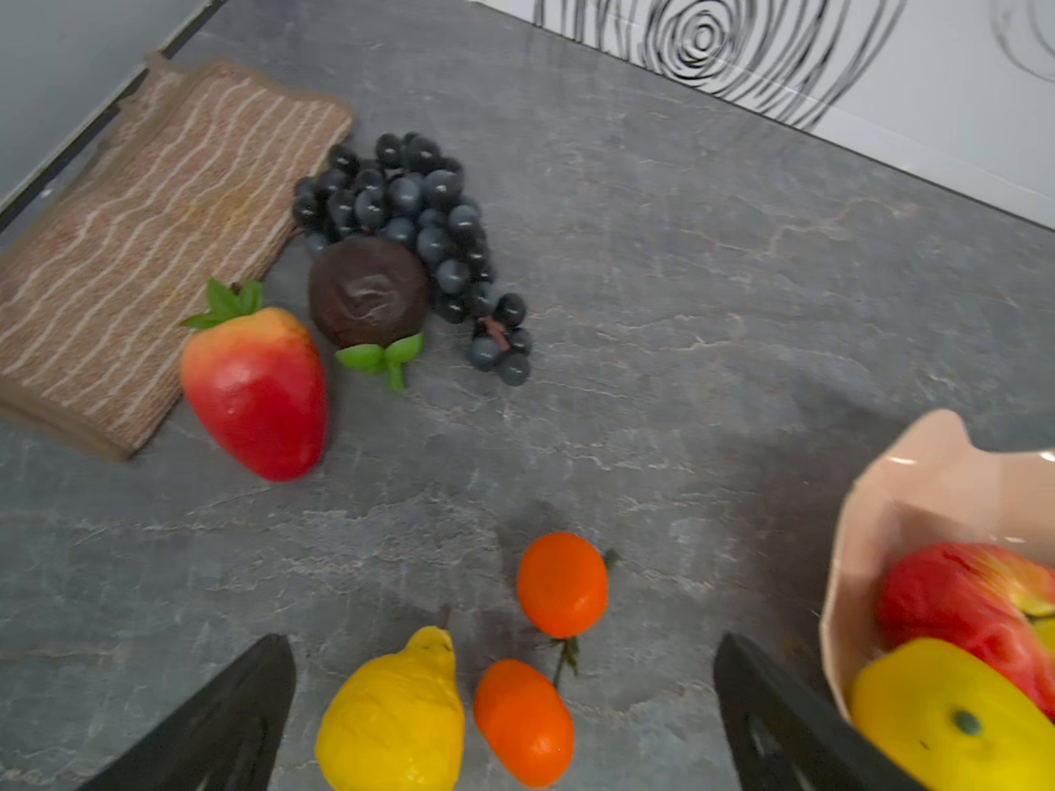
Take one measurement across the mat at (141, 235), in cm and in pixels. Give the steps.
Physical size ~ 24.5 cm
Edge pixels: (14, 419), (255, 73)
Size in pixels = sqrt((255 - 14)**2 + (419 - 73)**2) = 422 px
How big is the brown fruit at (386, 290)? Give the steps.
Physical size ~ 6.0 cm
Edge pixels: (307, 292), (431, 290)
Size in pixels = sqrt((431 - 307)**2 + (292 - 290)**2) = 124 px
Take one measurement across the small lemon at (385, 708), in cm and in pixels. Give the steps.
Physical size ~ 4.8 cm
Edge pixels: (328, 708), (463, 708)
Size in pixels = 463 - 328 = 135 px
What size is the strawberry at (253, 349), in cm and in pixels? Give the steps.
Physical size ~ 8.7 cm
Edge pixels: (253, 281), (253, 472)
Size in pixels = 472 - 281 = 191 px
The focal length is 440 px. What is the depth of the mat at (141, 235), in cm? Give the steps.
Distance from the camera = focal length * physical size / size in pixels = 440 * 24.5 / 422 = 25.5 cm
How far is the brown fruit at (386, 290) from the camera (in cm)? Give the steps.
Distance from the camera = focal length * physical size / size in pixels = 440 * 6.0 / 124 = 21.3 cm
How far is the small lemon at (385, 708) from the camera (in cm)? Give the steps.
Distance from the camera = focal length * physical size / size in pixels = 440 * 4.8 / 135 = 15.6 cm
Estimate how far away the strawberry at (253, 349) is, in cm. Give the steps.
Distance from the camera = focal length * physical size / size in pixels = 440 * 8.7 / 191 = 20.0 cm
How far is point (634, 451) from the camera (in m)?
0.263
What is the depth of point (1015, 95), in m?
0.400
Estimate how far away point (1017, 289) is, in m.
0.393
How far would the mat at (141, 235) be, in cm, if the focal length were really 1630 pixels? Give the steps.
Distance from the camera = focal length * physical size / size in pixels = 1630 * 24.5 / 422 = 94.6 cm
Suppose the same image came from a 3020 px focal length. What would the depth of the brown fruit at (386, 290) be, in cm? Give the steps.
Distance from the camera = focal length * physical size / size in pixels = 3020 * 6.0 / 124 = 146.1 cm
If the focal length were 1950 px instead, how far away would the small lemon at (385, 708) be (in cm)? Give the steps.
Distance from the camera = focal length * physical size / size in pixels = 1950 * 4.8 / 135 = 69.3 cm
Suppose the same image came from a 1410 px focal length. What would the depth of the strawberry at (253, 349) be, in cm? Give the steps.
Distance from the camera = focal length * physical size / size in pixels = 1410 * 8.7 / 191 = 64.2 cm
